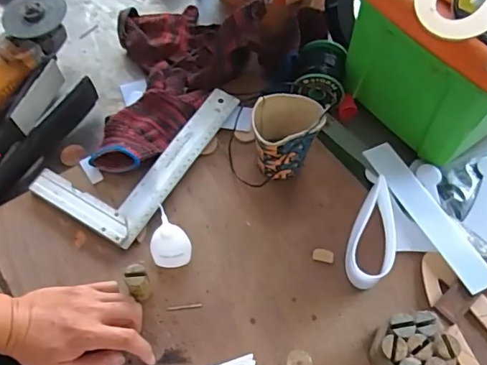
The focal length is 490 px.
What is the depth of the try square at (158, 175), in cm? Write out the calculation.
Endpoints: (218, 89), (104, 237)
Actual span ≈ 24.3 cm
Span in the image = sqrt((218 - 104)^2 + (237 - 89)^2) = 187 px
Depth = focal length * actual span / span in the image = 490 * 24.3 / 187 = 63.7 cm
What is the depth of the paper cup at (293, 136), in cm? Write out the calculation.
Endpoints: (285, 93), (285, 179)
Actual span ≈ 10.4 cm
Span in the image = 179 - 93 = 86 px
Depth = focal length * actual span / span in the image = 490 * 10.4 / 86 = 59.3 cm
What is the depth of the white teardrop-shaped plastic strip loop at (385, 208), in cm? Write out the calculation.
Endpoints: (384, 178), (356, 288)
Actual span ≈ 13.4 cm
Span in the image = sqrt((384 - 356)^2 + (288 - 178)^2) = 114 px
Depth = focal length * actual span / span in the image = 490 * 13.4 / 114 = 57.6 cm
